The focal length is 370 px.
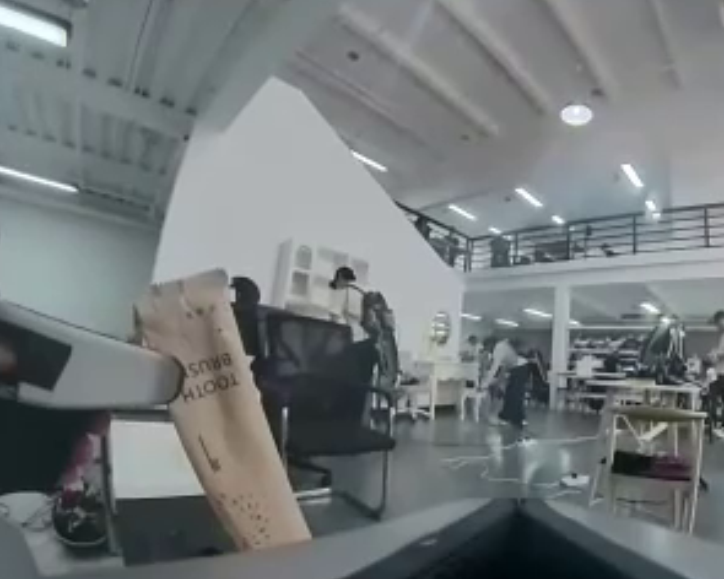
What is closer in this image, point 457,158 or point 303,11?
point 303,11

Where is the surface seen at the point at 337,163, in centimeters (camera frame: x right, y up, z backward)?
(-34.0, 150.0, -460.6)

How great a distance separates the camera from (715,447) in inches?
93.76

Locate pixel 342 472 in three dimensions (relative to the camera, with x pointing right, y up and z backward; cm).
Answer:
(-19.3, -121.8, -246.7)

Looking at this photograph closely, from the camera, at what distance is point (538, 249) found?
6544mm

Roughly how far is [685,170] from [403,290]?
16.305 feet

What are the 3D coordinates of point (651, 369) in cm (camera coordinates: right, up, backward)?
(152.5, -43.5, -155.2)

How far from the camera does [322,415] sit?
2.036 metres

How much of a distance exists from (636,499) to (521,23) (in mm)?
6660

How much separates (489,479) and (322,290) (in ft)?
8.758

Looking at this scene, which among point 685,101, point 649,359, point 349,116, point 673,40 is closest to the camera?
point 649,359

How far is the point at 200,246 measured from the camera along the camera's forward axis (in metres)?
3.320

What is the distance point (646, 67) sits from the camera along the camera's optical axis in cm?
445.3

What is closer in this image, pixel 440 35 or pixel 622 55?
pixel 622 55

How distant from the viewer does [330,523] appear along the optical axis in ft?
5.471

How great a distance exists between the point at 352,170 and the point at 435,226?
394.7 cm

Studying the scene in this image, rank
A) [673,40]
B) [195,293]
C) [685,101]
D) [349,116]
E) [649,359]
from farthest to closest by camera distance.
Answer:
1. [349,116]
2. [685,101]
3. [673,40]
4. [649,359]
5. [195,293]

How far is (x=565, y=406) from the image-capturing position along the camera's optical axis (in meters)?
5.392

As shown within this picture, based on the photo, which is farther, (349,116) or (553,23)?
(349,116)

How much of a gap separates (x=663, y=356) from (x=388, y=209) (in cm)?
395.8

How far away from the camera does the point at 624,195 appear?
5271mm

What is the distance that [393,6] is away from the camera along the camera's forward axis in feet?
17.689

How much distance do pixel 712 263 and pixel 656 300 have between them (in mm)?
1399
